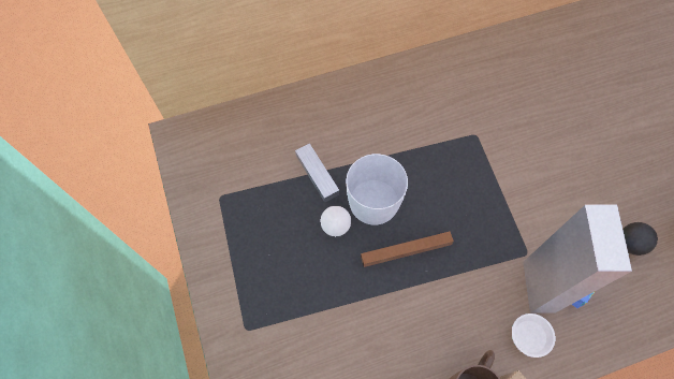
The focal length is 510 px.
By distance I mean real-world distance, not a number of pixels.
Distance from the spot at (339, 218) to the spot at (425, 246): 155 millimeters
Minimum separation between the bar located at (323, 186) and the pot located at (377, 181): 18 millimeters
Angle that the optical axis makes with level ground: 64 degrees
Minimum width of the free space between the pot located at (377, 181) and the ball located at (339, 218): 9 millimeters
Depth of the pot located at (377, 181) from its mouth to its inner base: 83 millimeters
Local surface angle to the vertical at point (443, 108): 90 degrees
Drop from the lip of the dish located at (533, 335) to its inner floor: 14 millimeters
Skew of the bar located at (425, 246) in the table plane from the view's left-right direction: 14 degrees
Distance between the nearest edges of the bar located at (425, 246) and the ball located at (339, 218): 45 millimeters
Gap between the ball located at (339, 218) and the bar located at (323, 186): 25 millimeters
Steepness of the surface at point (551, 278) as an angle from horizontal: 90 degrees
